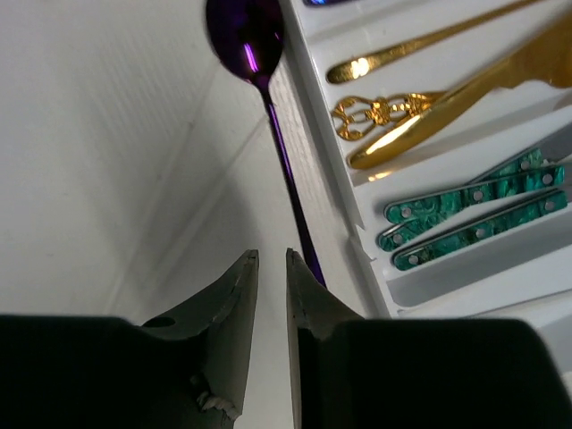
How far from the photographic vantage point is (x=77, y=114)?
19.6cm

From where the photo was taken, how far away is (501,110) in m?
0.215

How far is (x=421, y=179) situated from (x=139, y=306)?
20.1 cm

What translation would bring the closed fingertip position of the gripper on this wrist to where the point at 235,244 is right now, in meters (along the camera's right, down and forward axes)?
(-0.026, -0.001, 0.077)

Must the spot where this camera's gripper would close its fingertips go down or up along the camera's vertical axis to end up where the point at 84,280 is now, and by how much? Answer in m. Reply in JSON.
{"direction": "down", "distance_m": 0.022}

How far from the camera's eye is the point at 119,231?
217 mm

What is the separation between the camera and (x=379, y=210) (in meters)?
0.223

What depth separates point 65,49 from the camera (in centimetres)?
18.7

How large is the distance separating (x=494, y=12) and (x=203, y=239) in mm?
217

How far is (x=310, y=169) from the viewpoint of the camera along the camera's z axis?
21.8 cm

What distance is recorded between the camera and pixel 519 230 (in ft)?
0.773

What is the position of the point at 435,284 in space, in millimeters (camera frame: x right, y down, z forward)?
(93, 40, 218)

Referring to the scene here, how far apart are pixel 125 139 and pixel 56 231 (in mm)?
72

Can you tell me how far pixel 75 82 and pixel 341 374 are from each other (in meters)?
0.221

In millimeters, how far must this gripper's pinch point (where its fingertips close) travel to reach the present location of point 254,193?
78

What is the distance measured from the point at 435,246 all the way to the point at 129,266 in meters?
0.197

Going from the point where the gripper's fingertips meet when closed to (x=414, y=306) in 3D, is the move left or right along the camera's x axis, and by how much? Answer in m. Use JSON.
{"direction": "right", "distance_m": 0.083}

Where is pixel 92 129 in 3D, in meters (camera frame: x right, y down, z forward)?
(-0.111, -0.052, 0.199)

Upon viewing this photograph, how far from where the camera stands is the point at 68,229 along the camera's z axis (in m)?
0.214

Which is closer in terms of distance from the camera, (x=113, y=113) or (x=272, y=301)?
(x=113, y=113)

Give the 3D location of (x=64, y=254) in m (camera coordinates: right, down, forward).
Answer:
(-0.139, 0.022, 0.218)

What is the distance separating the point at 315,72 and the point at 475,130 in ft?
0.366

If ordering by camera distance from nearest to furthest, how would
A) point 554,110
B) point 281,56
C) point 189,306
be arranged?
point 189,306, point 281,56, point 554,110

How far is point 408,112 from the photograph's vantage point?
20.8cm

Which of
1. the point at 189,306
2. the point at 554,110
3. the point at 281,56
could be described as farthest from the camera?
the point at 554,110

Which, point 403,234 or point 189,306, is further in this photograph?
point 403,234

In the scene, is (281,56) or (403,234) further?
(403,234)
